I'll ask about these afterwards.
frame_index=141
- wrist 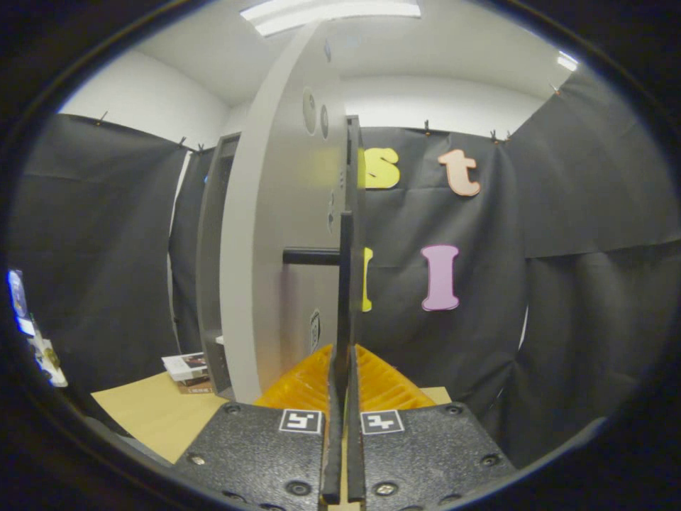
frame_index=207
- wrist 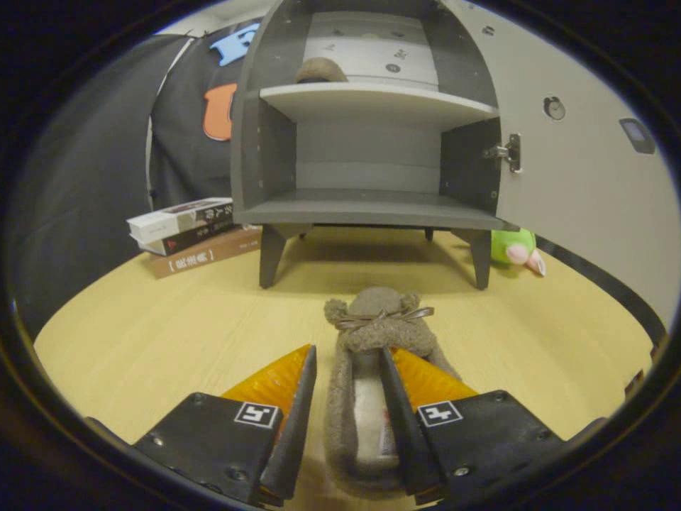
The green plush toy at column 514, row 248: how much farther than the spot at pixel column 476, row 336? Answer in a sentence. The additional distance from the camera to the green plush toy at column 514, row 248, beyond the spot at pixel column 476, row 336, is 12.5 cm.
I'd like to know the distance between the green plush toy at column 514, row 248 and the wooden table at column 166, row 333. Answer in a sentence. The vector from the green plush toy at column 514, row 248 to the wooden table at column 166, row 333 has a length of 59.5 cm.
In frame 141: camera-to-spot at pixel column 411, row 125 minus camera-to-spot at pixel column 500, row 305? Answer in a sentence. With the spot at pixel column 500, row 305 set to zero depth, the spot at pixel column 411, row 125 sits at 63.1 cm.
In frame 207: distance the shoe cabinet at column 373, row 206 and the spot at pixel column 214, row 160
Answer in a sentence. Between the shoe cabinet at column 373, row 206 and the spot at pixel column 214, row 160, the distance is 68.2 cm.
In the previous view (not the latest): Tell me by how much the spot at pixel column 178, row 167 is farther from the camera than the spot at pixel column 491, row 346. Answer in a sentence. The offset in depth of the spot at pixel column 178, row 167 relative to the spot at pixel column 491, row 346 is 19.1 cm.
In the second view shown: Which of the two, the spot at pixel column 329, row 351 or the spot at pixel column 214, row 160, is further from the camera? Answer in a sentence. Of the spot at pixel column 329, row 351 and the spot at pixel column 214, row 160, the more distant from the viewpoint is the spot at pixel column 214, row 160.
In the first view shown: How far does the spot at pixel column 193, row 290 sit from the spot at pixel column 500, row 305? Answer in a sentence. The distance from the spot at pixel column 500, row 305 to the spot at pixel column 193, row 290 is 138.6 cm.
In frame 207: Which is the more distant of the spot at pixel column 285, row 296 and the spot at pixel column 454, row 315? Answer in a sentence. As for the spot at pixel column 285, row 296 and the spot at pixel column 454, row 315, the farther away is the spot at pixel column 285, row 296.
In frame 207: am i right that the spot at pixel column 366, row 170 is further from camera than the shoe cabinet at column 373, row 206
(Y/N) Y
